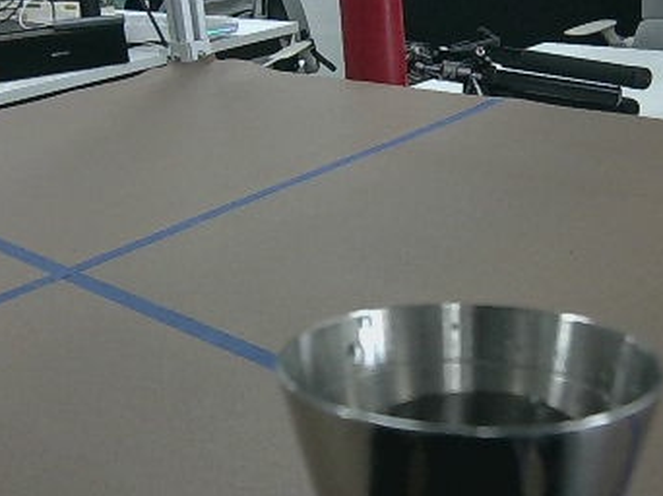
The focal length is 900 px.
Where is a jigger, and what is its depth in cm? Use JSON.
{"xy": [472, 433], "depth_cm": 15.4}
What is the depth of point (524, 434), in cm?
15.4
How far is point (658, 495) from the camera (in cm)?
27.5
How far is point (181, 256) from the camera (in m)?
0.48
